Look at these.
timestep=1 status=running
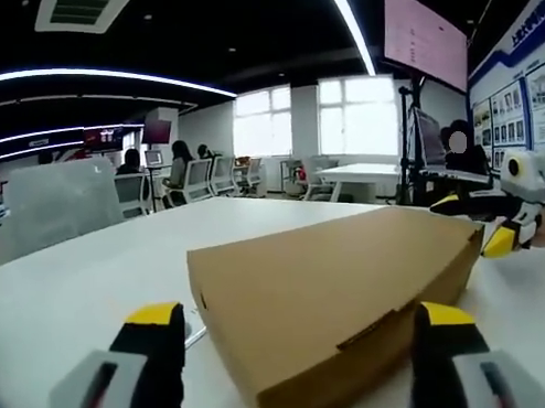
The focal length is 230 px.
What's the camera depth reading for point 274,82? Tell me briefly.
16.4ft or so.
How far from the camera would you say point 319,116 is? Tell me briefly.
Depth: 15.8ft.
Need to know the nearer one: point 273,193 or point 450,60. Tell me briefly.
point 450,60
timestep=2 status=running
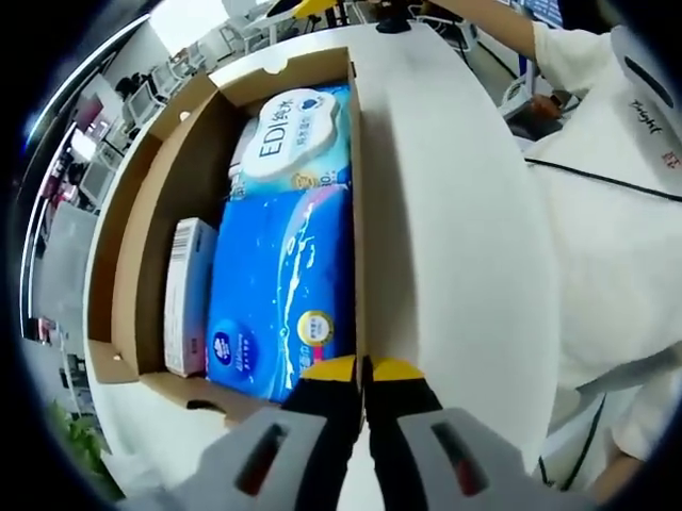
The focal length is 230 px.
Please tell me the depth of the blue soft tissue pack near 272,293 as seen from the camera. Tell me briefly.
Roughly 0.4ft.
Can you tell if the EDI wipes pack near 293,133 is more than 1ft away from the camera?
no
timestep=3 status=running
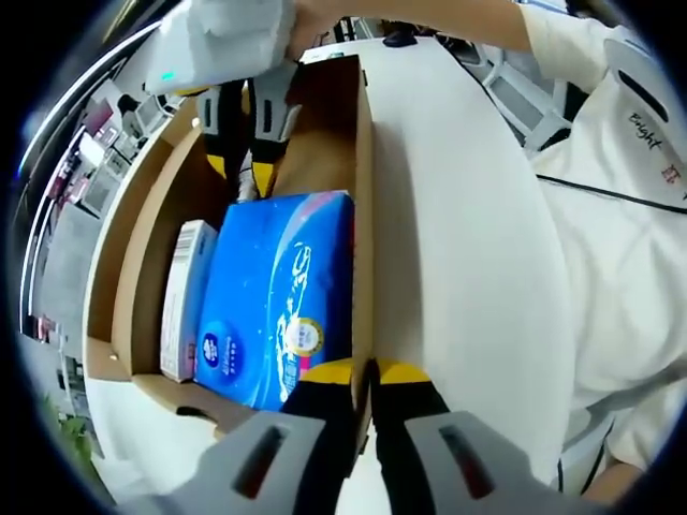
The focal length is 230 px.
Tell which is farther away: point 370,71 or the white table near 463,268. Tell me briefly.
That would be point 370,71.
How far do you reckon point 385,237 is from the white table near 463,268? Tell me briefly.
Best guess: 0.2ft.
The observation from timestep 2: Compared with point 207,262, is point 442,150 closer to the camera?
no
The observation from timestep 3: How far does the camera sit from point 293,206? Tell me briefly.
It's about 0.4ft away.
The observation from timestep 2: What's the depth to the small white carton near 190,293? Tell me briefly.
Its depth is about 0.4ft.
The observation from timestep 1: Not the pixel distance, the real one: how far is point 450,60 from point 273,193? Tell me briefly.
Around 14.9ft, point to point.
